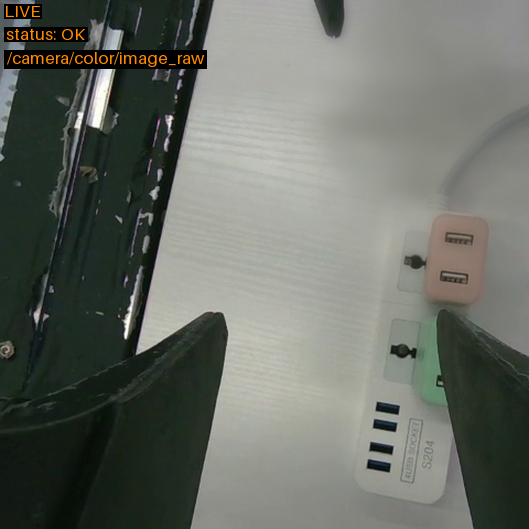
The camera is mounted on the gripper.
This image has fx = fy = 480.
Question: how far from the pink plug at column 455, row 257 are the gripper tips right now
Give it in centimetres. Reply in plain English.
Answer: Roughly 9.0 centimetres.

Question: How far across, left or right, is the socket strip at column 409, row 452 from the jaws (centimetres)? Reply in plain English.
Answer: I'd say 4.2 centimetres right.

